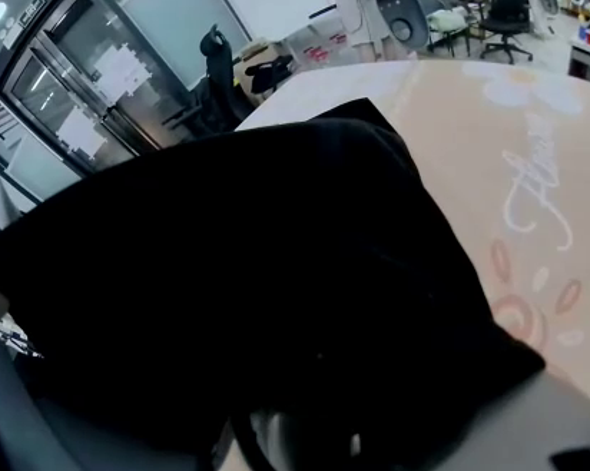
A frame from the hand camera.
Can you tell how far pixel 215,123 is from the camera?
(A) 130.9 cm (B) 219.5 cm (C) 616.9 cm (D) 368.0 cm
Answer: A
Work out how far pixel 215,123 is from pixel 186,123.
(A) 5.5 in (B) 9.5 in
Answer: B
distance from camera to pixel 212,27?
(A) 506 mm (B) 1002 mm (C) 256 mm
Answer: B
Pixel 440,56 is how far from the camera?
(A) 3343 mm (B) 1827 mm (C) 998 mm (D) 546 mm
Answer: B
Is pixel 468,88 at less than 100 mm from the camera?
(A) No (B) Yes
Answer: A
